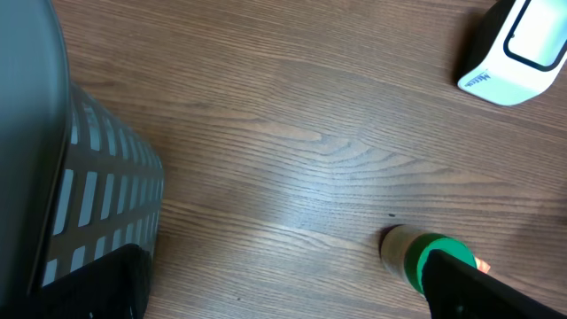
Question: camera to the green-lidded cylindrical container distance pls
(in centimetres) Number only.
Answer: 30.3

